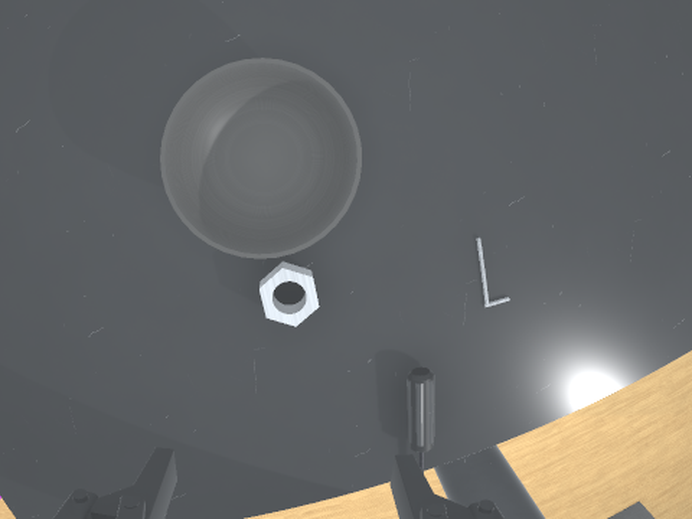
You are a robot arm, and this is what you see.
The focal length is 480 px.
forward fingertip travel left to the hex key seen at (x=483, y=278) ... 216 mm
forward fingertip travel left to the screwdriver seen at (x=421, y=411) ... 195 mm
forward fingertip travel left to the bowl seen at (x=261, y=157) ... 213 mm
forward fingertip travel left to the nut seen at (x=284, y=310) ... 202 mm
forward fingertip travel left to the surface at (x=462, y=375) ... 218 mm
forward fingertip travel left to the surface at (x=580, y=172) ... 221 mm
